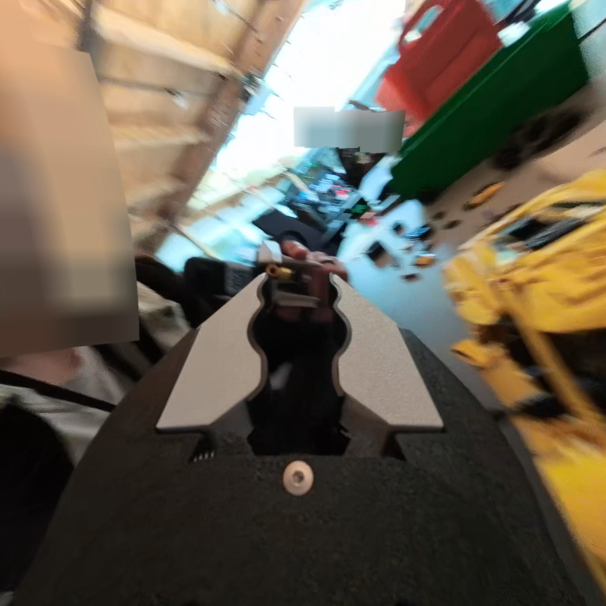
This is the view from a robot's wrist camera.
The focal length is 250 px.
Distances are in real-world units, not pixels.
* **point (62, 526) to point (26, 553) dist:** 10 inches.
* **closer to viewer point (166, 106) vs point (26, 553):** Point (26, 553).
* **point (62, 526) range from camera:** 2 inches.
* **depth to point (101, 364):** 12 inches.
